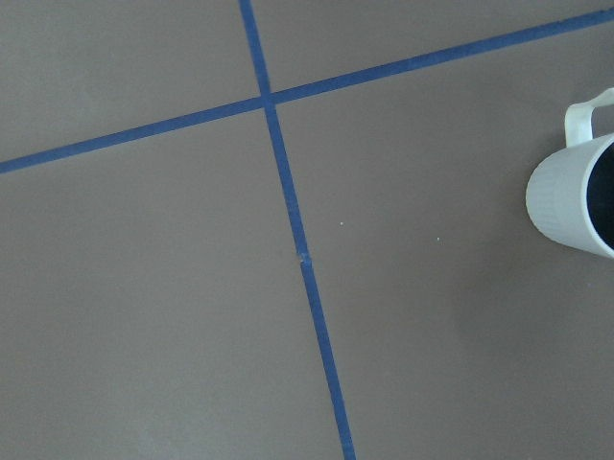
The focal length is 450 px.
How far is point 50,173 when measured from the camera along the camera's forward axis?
1.301ft

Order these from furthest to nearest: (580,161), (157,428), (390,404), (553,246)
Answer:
(157,428) > (390,404) > (553,246) > (580,161)

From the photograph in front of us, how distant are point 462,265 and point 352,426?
165 millimetres

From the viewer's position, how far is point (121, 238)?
1.290ft

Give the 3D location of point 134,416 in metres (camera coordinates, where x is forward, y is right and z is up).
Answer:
(0.403, -0.156, -0.167)

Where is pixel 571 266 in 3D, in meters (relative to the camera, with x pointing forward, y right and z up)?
(0.352, 0.209, -0.027)

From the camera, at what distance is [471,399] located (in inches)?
14.49

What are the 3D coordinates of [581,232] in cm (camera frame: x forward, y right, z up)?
(28.0, 17.3, 0.0)

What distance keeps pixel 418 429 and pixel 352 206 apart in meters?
0.20

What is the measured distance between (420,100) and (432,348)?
0.20 metres

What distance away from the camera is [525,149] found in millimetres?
350

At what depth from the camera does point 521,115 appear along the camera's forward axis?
349 millimetres

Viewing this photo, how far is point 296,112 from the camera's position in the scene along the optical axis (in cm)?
36.8

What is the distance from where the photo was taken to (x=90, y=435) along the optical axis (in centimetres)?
40.9

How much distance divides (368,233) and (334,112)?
0.10 metres

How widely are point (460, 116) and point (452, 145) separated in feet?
0.08

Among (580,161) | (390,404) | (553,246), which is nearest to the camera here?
(580,161)

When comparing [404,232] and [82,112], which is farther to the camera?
[82,112]

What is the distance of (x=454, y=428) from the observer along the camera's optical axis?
0.37 meters

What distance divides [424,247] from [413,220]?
0.02 meters

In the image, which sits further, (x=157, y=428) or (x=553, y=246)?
(x=157, y=428)

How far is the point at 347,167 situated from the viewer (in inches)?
14.43

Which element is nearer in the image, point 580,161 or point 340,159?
point 580,161
